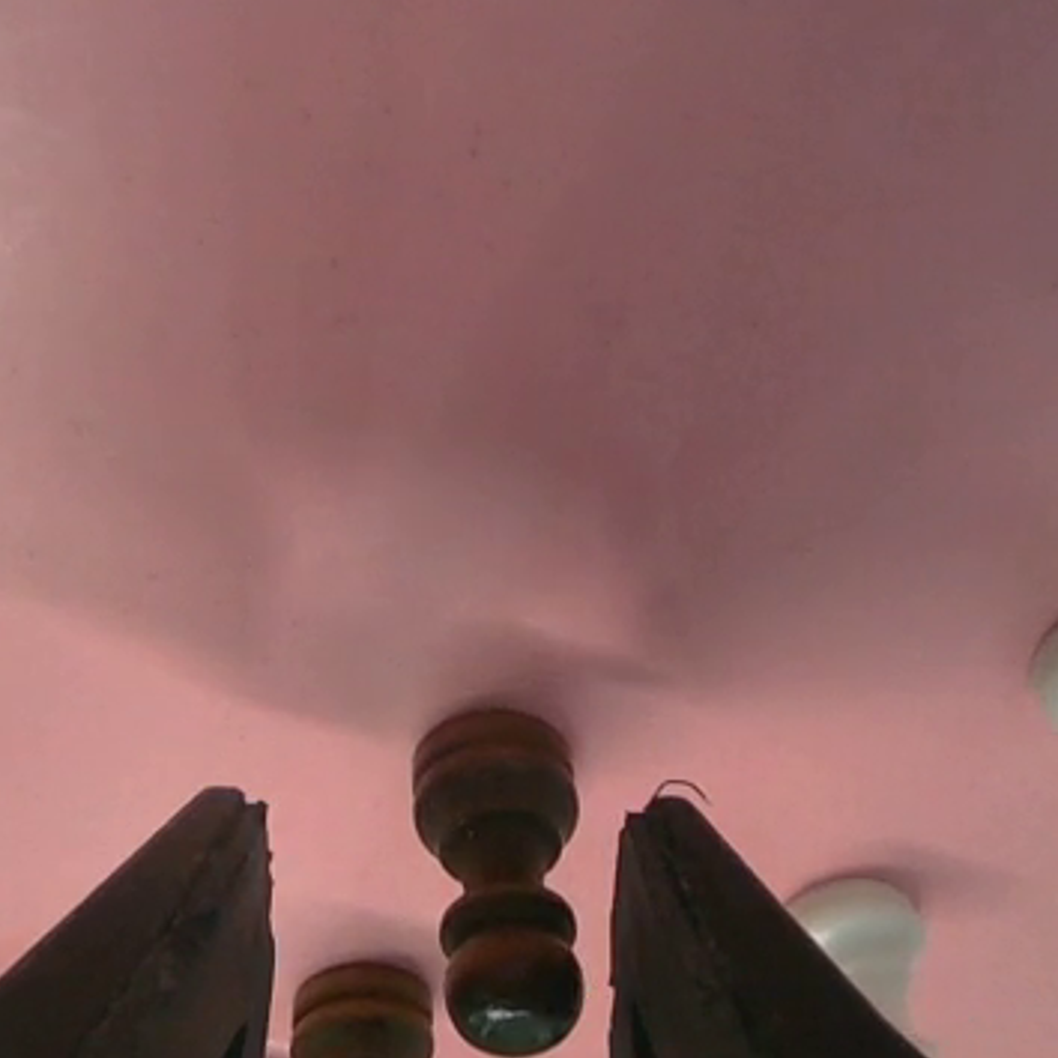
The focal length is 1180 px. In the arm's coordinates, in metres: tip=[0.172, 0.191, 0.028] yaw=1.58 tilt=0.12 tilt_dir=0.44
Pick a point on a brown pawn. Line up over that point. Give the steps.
Brown pawn: at (491, 769)
Where the gripper would land: (452, 768)
Offset right in the picture ≈ 0.003 m
Offset up in the picture ≈ -0.001 m
Picture right, in the arm's axes = (cos(yaw), sin(yaw)) = (cos(1.58), sin(1.58)) = (-0.009, 1.000)
Picture up, in the arm's axes = (-sin(yaw), cos(yaw)) = (-1.000, -0.009)
Move = offset right × picture right + offset up × picture up = 0.003 × (-0.009, 1.000) + (-0.001) × (-1.000, -0.009) = (0.001, 0.003) m
Target = tip + move = (0.172, 0.191) + (0.001, 0.003) = (0.173, 0.194) m
Distance to move = √(0.001² + 0.003²) = 0.003 m
Already lined up (within 0.02 m)? 0.003 < 0.02, so yes
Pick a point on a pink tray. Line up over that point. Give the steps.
Pink tray: at (180, 240)
Where the gripper would land: (452, 768)
Offset right in the picture ≈ -0.020 m
Offset up in the picture ≈ 0.048 m
Picture right, in the arm's axes = (cos(yaw), sin(yaw)) = (cos(1.58), sin(1.58)) = (-0.009, 1.000)
Picture up, in the arm's axes = (-sin(yaw), cos(yaw)) = (-1.000, -0.009)
Move = offset right × picture right + offset up × picture up = -0.020 × (-0.009, 1.000) + 0.048 × (-1.000, -0.009) = (-0.048, -0.020) m
Target = tip + move = (0.172, 0.191) + (-0.048, -0.020) = (0.124, 0.171) m
Distance to move = √((-0.048)² + (-0.020)²) = 0.052 m
Already lined up (within 0.02 m)? 0.052 ≥ 0.02, so no
